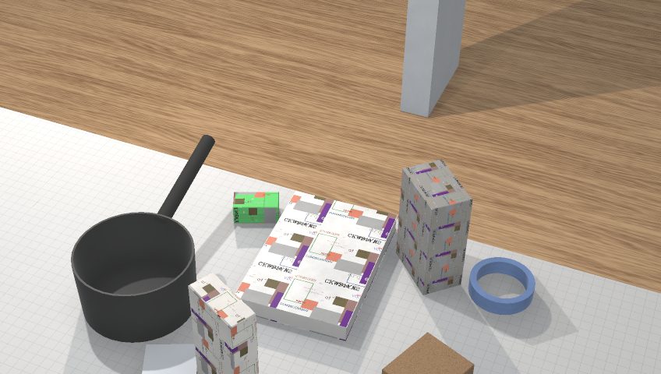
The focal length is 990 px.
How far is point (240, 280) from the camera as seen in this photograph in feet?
4.839

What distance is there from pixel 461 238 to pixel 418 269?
3.31 inches

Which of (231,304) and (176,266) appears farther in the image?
(176,266)

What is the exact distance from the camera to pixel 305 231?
1.518 meters

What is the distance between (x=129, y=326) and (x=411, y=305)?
0.402 m

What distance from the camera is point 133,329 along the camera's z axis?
53.62 inches

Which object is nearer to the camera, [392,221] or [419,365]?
[419,365]

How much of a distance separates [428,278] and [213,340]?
358 millimetres

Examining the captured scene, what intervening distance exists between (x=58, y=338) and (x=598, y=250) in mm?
1830

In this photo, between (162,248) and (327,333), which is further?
(162,248)

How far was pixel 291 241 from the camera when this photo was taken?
4.921 ft

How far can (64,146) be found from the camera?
1719mm

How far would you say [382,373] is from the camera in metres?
1.302

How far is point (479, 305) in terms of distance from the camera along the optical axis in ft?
4.720

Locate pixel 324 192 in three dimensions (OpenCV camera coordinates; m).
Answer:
(-0.018, 0.015, 2.996)

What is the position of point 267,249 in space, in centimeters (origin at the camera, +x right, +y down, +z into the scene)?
(-9.4, 9.4, 148.5)

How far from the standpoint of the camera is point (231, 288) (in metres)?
1.462

